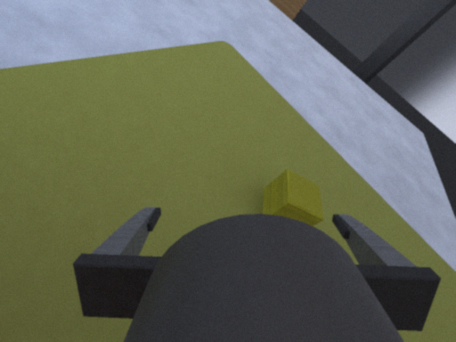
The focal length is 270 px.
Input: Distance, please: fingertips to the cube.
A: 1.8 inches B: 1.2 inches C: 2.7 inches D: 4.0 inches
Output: D
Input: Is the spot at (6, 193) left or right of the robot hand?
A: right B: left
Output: B
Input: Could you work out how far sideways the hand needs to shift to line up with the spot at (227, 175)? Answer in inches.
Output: 0.5 inches to the left.
